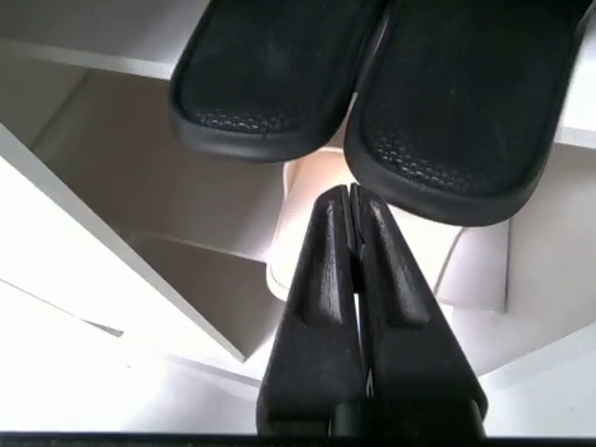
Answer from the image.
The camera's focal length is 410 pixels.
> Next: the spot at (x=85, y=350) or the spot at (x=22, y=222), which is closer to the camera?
Closer: the spot at (x=22, y=222)
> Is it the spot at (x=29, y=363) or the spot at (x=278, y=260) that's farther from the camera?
The spot at (x=29, y=363) is deeper.
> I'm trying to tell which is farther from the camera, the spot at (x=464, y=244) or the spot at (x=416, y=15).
It would be the spot at (x=464, y=244).
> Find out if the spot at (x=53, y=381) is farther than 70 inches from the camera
No
